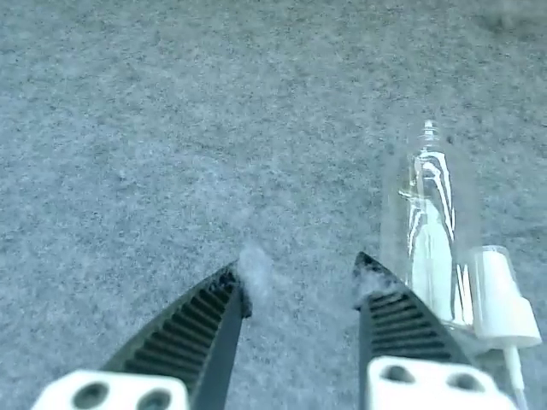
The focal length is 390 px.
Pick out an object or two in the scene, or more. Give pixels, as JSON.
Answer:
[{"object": "thin bottle", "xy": [432, 231]}]

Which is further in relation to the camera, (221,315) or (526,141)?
(526,141)

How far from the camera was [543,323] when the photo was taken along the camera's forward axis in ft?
0.547

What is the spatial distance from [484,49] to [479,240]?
0.141 m

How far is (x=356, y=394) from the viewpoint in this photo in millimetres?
158

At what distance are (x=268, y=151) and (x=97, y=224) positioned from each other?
0.100 metres

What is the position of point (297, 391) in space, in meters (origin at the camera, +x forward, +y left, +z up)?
(0.160, -0.010, -0.077)

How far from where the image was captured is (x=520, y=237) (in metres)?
0.187

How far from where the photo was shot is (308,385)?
160mm

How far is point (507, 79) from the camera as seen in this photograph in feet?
0.781

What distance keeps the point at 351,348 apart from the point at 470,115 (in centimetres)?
15.1

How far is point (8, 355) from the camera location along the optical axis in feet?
0.567

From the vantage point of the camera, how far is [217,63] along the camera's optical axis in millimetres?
260

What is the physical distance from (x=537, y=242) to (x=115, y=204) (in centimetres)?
21.4

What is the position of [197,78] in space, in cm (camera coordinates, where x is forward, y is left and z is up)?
(25.4, 5.0, 8.3)

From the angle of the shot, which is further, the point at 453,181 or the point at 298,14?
the point at 298,14

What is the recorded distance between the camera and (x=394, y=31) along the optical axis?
266 mm

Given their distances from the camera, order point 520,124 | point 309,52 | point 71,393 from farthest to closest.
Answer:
1. point 309,52
2. point 520,124
3. point 71,393
